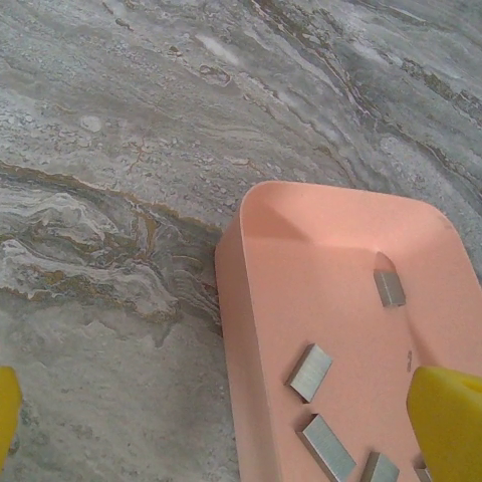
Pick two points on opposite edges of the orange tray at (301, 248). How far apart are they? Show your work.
Real size ≈ 12.6 cm
Opposite edges: (366, 192), (366, 461)
Apparent size = 461 - 192 = 269 px
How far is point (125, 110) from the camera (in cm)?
21.3
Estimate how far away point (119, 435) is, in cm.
14.9
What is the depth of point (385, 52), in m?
0.35
